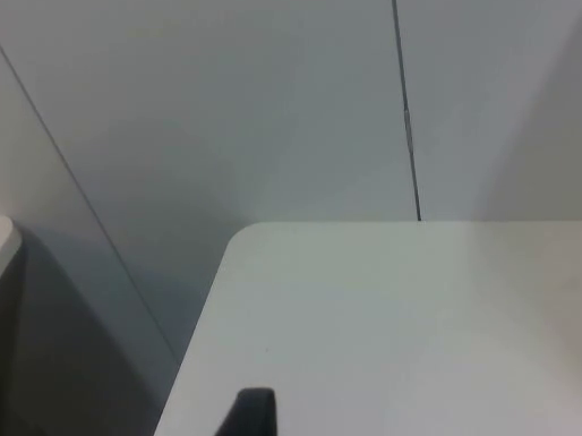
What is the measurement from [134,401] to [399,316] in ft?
2.221

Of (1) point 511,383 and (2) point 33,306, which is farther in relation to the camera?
(2) point 33,306

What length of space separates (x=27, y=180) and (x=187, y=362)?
0.326 metres

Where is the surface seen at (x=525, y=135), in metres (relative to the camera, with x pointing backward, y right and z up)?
(-0.651, 0.218, 0.077)

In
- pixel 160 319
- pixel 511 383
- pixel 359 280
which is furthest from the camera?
pixel 160 319

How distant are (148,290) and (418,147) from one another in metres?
0.449

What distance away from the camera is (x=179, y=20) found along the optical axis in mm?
640

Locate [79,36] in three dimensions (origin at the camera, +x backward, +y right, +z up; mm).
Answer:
(-675, -201, 173)

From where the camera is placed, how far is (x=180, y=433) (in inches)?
24.48

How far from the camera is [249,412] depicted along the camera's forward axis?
0.345 feet

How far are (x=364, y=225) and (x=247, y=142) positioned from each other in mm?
163

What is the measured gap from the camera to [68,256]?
93.4cm

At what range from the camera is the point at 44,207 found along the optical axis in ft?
2.860

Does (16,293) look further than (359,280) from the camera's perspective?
Yes

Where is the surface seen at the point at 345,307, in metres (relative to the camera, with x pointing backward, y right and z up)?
(-0.694, 0.055, -0.090)

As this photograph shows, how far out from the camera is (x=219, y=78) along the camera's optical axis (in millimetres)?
676

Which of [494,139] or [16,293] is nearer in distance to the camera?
[494,139]

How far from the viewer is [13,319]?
1072mm

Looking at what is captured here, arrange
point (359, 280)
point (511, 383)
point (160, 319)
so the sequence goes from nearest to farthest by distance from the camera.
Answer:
point (511, 383), point (359, 280), point (160, 319)

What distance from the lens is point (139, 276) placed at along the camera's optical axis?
0.935m

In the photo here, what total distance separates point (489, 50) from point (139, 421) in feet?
3.052

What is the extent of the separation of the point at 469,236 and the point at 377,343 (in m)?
0.166

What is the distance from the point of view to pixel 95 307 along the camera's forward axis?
3.307 feet
